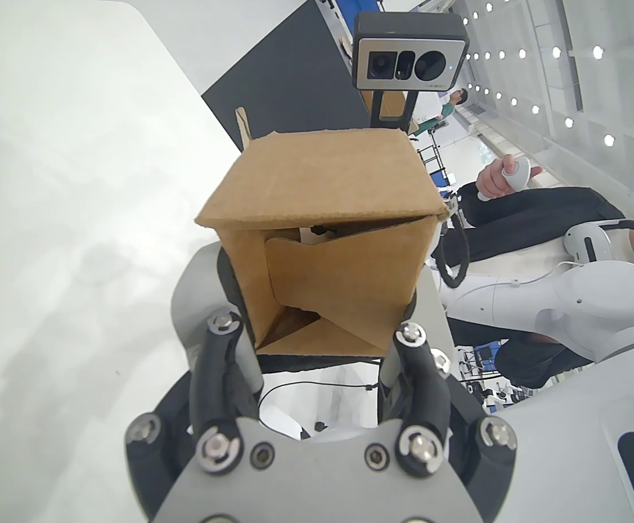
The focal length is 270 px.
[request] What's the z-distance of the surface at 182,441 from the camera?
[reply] 7.2 cm
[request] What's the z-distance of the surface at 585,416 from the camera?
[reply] 22.4 cm
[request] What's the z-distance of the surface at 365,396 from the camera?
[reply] 216.8 cm
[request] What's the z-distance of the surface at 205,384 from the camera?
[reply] 7.0 cm
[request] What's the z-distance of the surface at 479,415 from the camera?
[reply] 7.2 cm
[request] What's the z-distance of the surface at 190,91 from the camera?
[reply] 55.0 cm
